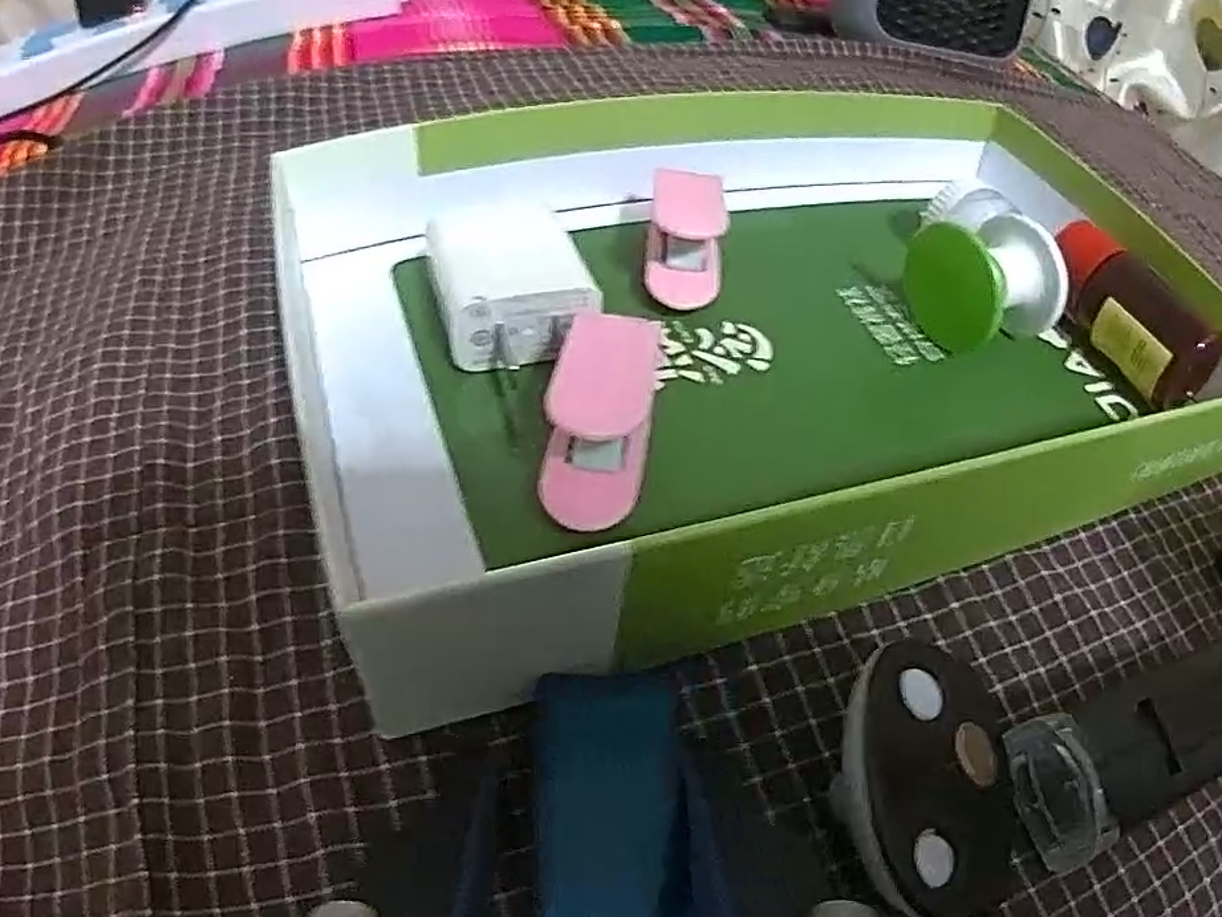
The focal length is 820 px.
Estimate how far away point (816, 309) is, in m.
0.196
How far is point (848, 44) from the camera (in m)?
0.327
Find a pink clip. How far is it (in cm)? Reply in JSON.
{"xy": [601, 385], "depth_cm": 14.0}
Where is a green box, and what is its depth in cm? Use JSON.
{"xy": [447, 637], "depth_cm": 10.6}
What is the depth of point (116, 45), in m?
0.298
